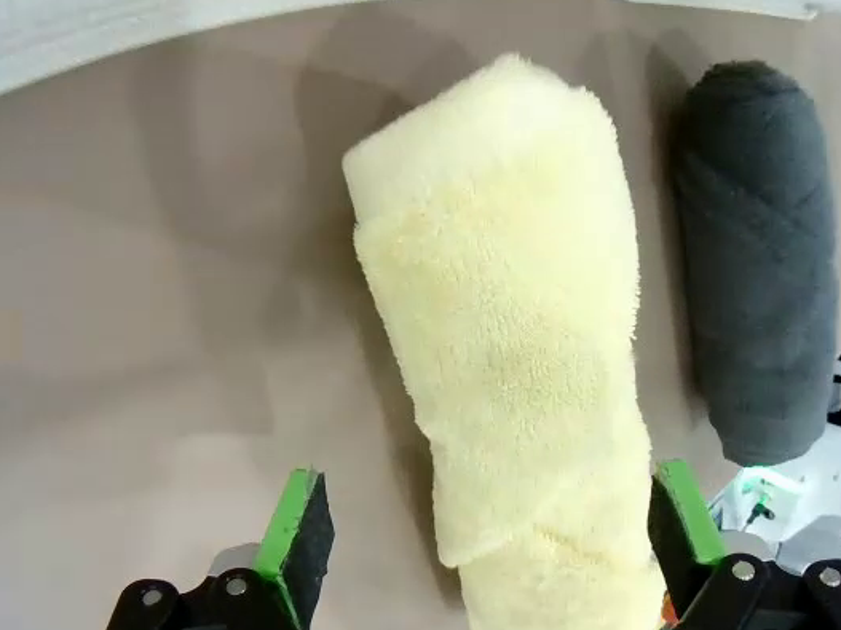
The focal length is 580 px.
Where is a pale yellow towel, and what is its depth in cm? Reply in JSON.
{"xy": [506, 342], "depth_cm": 14.9}
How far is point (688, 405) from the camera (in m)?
0.318
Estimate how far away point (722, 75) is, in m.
0.238
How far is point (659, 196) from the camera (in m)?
0.275
